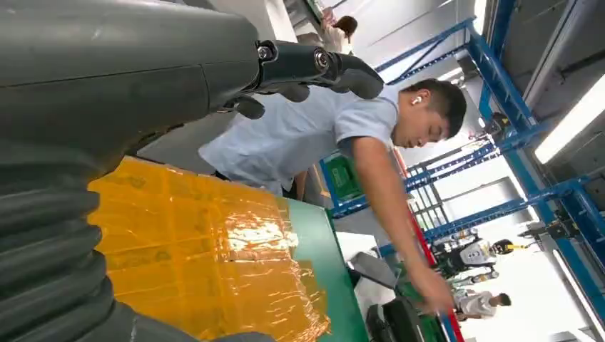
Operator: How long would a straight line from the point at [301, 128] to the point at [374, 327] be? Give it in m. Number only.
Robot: 0.617
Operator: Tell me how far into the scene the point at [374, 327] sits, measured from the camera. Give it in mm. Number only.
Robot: 889
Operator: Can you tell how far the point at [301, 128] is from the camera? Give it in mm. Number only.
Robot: 862
